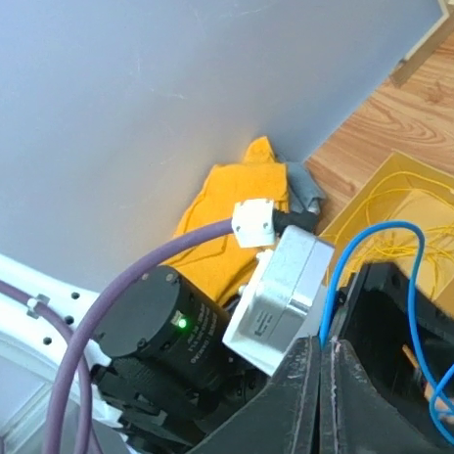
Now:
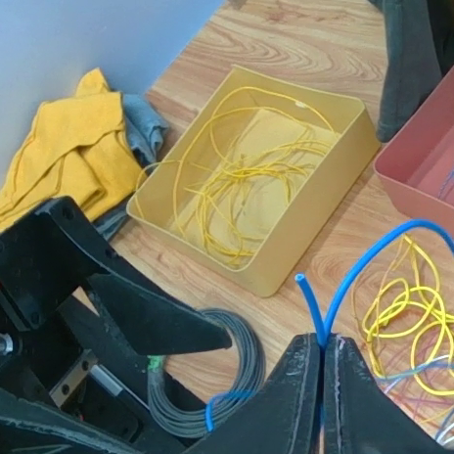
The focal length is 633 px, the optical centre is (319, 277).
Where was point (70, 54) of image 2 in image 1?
[242, 122]
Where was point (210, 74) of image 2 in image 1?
[368, 149]
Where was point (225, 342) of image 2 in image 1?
hidden
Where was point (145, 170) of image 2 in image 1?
hidden
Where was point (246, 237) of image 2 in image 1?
hidden
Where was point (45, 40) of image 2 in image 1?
[224, 111]
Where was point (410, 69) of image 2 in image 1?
out of view
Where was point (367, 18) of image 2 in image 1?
out of view
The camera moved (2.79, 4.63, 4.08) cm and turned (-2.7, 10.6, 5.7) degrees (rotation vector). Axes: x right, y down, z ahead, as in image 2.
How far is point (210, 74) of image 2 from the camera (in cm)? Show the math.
Match in image 1: (368, 149)
Lens distortion: small
Without the rotation = (368, 149) rotated by (2.7, -10.6, -5.7) degrees = (236, 118)
Disparity in y = 118 - 74 = 44 px
Pixels from centre = 118 - 277 = -159 px
Depth = (focal length * move down - pixels from centre * move ahead) / disparity = (633 * 4.63 - (-159) * 4.08) / 44 = (2930.79 - (-648.72)) / 44 = 3579.51 / 44 = 81.4 cm
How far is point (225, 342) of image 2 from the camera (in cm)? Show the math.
Match in image 1: hidden, so can't triangulate
Estimated depth ≈ 34.3 cm
